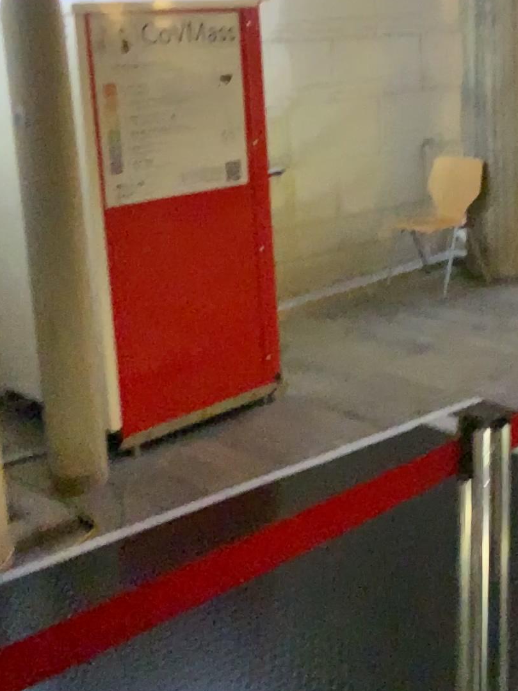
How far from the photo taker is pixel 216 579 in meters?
1.01

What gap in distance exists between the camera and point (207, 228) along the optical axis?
4.42 metres

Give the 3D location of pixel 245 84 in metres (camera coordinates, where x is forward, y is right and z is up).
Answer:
(4.37, -0.06, 1.13)

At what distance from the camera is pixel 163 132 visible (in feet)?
13.6

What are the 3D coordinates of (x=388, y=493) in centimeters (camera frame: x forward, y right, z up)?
(121, 15, -17)

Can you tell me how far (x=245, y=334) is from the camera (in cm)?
466

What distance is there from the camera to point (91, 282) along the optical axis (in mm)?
3875

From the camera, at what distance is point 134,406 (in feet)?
14.2

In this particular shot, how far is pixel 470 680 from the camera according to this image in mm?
1444

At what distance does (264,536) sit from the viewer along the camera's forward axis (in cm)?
106

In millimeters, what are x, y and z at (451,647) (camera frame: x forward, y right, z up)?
(2662, 490, -757)

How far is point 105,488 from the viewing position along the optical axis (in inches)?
158
